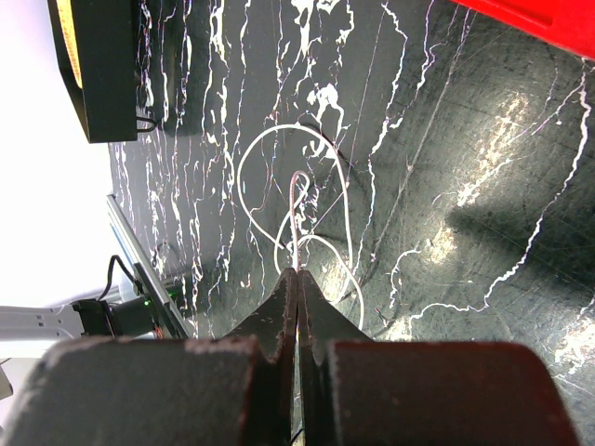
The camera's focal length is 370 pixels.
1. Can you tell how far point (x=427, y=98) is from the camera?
about 5.9 in
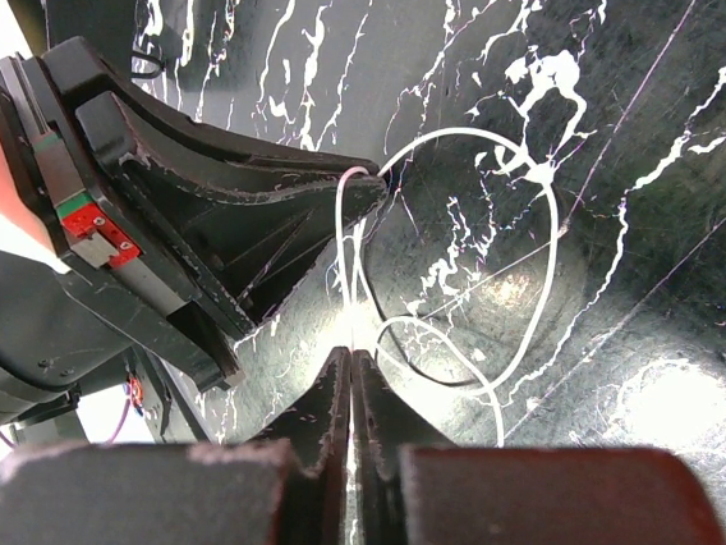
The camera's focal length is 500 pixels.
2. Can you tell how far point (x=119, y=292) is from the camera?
about 4.8 in
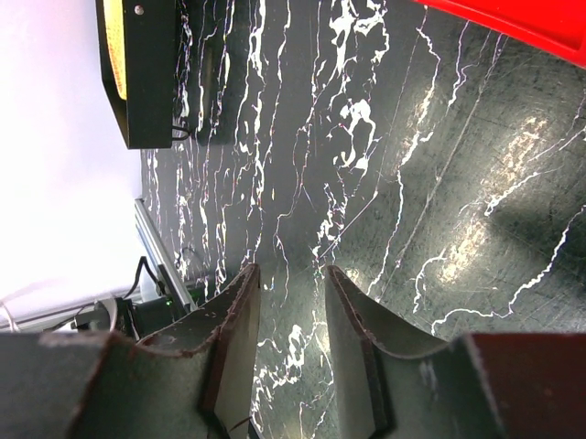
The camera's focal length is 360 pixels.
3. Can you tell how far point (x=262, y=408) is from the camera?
about 15.9 in
